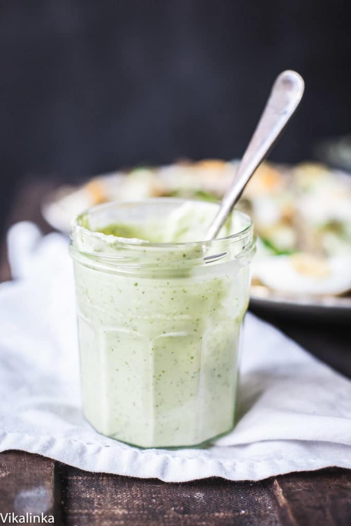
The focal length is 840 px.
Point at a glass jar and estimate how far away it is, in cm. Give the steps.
Location: (158, 326)
Endpoints: (150, 200), (167, 446)
Size in pixels = √((167 − 150)² + (446 − 200)²) = 247 px
Physical size ≈ 10.3 cm
Distance = focal length × physical size ÷ size in pixels = 840 × 10.3 ÷ 247 = 35.0 cm
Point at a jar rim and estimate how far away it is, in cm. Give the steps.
Location: (163, 244)
Endpoints: (72, 221), (252, 228)
Size in pixels = √((252 − 72)² + (228 − 221)²) = 180 px
Physical size ≈ 7.4 cm
Distance = focal length × physical size ÷ size in pixels = 840 × 7.4 ÷ 180 = 34.5 cm
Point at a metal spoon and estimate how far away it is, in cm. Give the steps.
Location: (261, 141)
Endpoints: (206, 240), (298, 73)
Size in pixels = √((298 − 206)² + (240 − 73)²) = 191 px
Physical size ≈ 8.1 cm
Distance = focal length × physical size ÷ size in pixels = 840 × 8.1 ÷ 191 = 35.6 cm
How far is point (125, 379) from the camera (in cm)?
35.4
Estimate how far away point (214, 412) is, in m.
0.364
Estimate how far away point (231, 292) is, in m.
0.353
